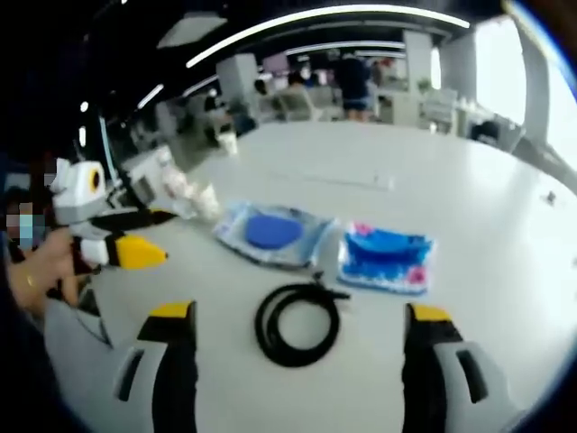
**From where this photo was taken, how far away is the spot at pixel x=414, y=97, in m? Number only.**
1.96

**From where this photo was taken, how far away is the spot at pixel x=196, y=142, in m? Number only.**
3.99

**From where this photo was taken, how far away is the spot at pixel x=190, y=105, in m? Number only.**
3.93

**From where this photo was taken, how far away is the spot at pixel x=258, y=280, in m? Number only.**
0.27

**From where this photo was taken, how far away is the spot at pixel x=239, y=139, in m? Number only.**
0.91

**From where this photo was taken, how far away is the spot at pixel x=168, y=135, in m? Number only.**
3.99

